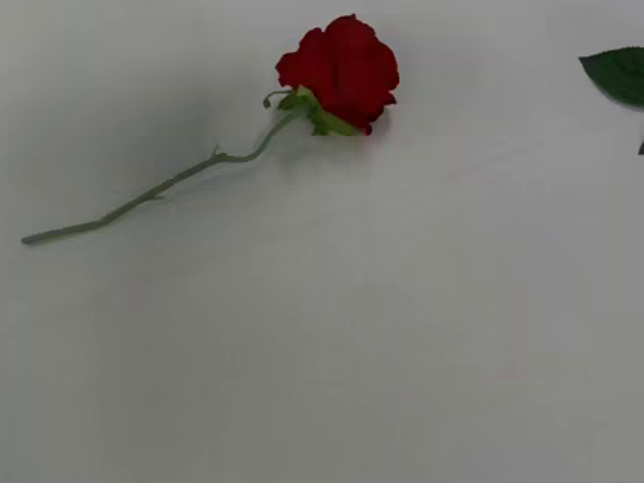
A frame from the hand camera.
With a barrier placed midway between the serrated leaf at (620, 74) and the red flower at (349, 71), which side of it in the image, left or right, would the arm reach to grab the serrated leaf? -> right
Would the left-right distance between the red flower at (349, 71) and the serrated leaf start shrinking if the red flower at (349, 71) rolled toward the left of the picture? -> no
